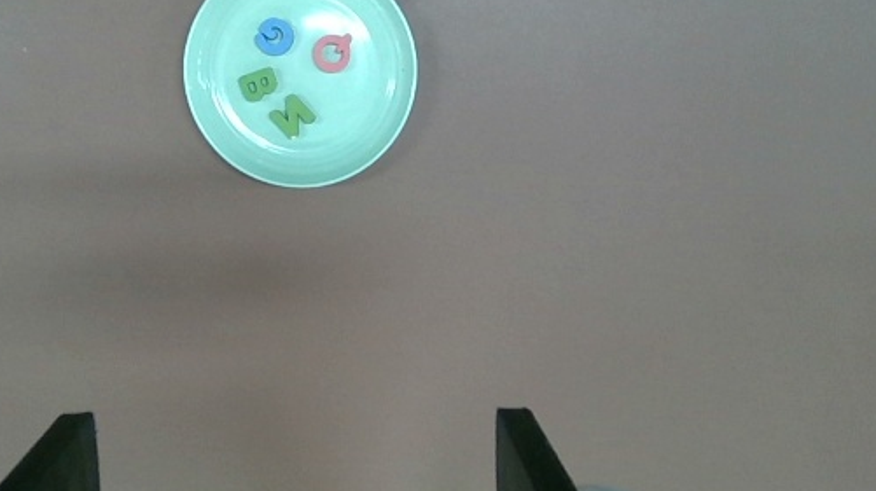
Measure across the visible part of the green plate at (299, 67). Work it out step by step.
Physical size ≈ 19.8 cm
Edge pixels: (184, 69), (417, 69)
Apparent size = 417 - 184 = 233 px
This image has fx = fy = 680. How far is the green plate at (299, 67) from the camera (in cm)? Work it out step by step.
Depth = focal length * physical size / apparent size = 680 * 19.8 / 233 = 57.8 cm
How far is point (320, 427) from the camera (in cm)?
65.8
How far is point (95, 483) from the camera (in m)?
0.149
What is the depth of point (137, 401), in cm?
65.8
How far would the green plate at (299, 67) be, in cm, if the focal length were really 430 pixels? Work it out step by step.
Depth = focal length * physical size / apparent size = 430 * 19.8 / 233 = 36.5 cm
